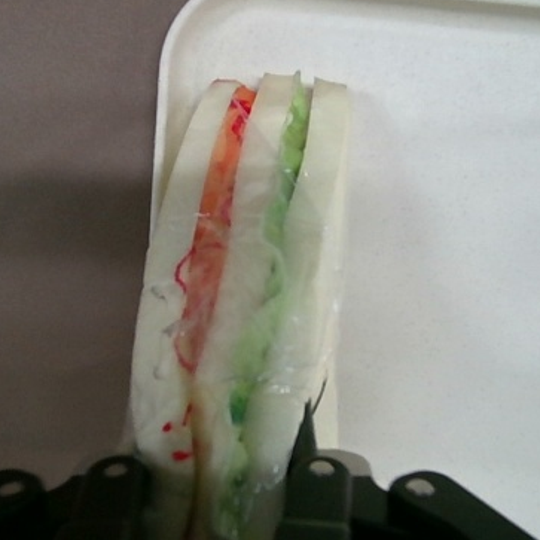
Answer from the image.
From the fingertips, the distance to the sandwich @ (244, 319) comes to 5.2 cm.
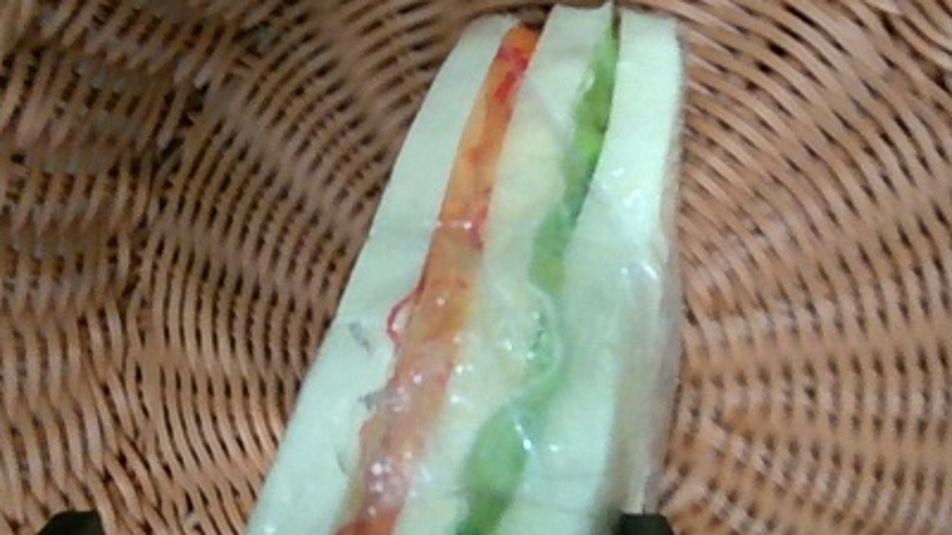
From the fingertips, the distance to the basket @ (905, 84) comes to 14.8 cm.
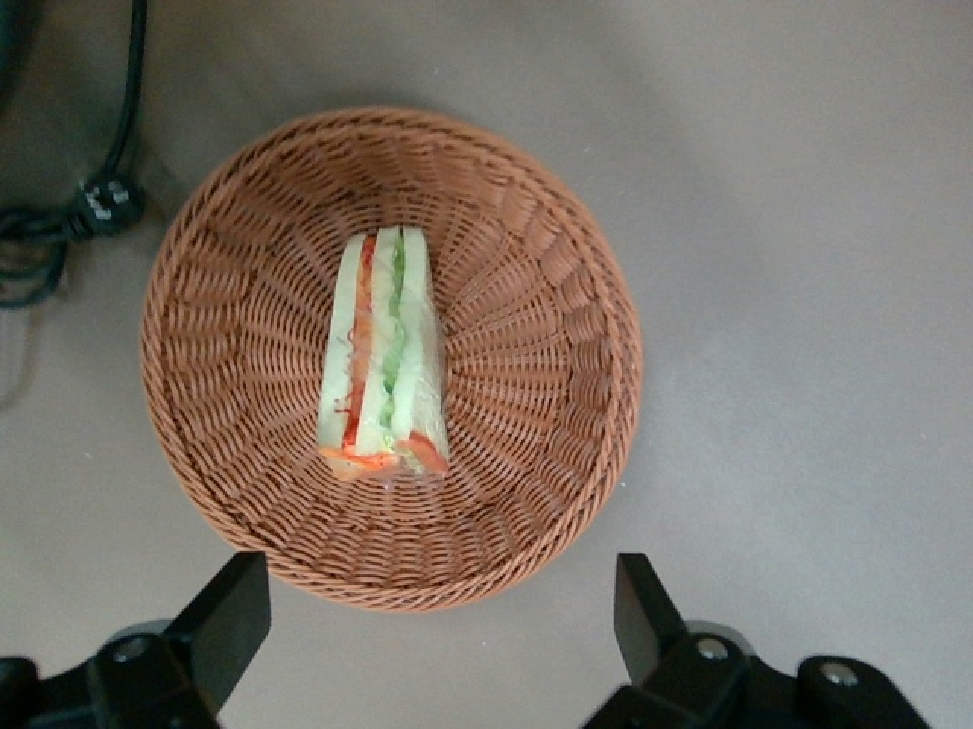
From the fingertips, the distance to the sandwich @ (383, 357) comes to 14.4 cm.
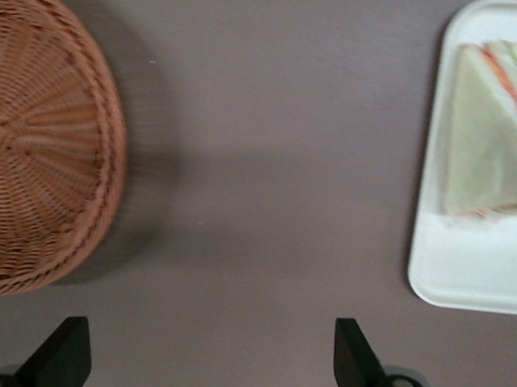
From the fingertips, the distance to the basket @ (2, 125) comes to 33.8 cm.
